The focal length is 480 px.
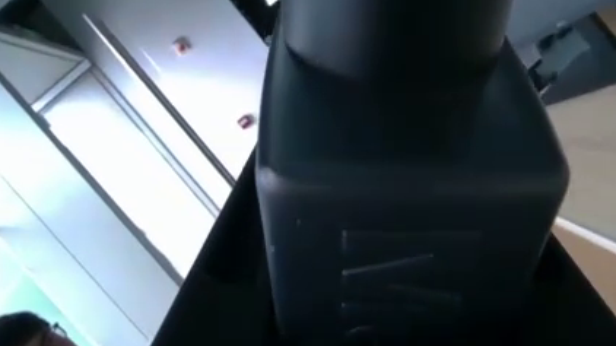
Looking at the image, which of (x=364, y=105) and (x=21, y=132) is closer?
(x=364, y=105)

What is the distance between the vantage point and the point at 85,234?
6.918 ft

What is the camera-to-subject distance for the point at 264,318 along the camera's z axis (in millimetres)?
74

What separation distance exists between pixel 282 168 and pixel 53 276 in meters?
2.399

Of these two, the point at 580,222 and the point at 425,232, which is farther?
the point at 580,222

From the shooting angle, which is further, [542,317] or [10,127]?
[10,127]

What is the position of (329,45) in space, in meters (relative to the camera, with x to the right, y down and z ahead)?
(0.003, -0.017, 0.063)

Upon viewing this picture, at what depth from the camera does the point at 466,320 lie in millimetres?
70

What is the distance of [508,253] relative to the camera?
61 mm

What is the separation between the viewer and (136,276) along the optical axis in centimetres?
213.3

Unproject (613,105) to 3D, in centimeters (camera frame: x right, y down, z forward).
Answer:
(44.8, -9.8, 67.1)

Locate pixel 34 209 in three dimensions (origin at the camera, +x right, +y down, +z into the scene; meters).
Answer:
(-1.156, 0.154, 2.095)

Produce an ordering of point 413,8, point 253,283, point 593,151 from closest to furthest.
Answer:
point 413,8 → point 253,283 → point 593,151

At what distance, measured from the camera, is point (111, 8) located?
9.184 feet

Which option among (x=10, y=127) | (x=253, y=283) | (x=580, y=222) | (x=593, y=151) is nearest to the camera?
(x=253, y=283)

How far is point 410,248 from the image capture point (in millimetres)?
60

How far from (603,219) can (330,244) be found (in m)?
0.506

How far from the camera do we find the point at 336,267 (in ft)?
0.208

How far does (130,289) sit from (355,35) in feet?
7.505

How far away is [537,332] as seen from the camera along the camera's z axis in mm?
70

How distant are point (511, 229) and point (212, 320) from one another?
1.77 inches

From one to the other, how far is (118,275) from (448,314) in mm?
2261
